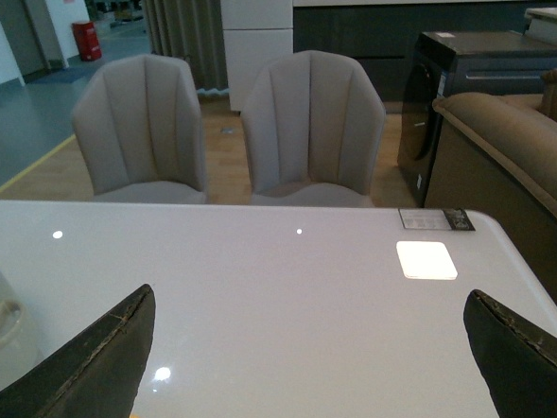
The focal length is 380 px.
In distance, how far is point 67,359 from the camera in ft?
0.23

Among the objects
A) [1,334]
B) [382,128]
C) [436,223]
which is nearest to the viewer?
[1,334]

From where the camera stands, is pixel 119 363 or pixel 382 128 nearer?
pixel 119 363

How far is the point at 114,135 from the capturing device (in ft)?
4.29

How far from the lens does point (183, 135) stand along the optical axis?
130.3 centimetres

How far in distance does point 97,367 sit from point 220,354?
1.519 ft

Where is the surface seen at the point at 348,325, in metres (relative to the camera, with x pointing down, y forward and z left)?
(0.170, 0.544, -0.102)

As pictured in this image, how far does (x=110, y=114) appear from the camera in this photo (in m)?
1.27

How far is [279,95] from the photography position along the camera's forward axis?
120.4cm

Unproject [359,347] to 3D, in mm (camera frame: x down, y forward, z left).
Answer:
(190, 511, -111)

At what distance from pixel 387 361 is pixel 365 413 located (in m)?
0.08

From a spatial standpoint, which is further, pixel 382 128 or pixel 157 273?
pixel 382 128

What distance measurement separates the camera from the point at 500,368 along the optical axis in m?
0.09

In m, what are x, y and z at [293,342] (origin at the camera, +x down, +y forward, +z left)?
(0.186, 0.519, -0.021)

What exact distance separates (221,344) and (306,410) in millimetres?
146

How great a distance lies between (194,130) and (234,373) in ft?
3.18

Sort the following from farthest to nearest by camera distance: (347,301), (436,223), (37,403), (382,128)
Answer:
(382,128) → (436,223) → (347,301) → (37,403)

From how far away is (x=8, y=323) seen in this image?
1.296 feet

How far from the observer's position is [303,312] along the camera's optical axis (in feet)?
1.86

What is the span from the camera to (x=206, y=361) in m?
0.49

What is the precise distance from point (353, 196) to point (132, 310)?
1.29m

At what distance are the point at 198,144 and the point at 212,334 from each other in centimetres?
90.9

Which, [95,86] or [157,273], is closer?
[157,273]
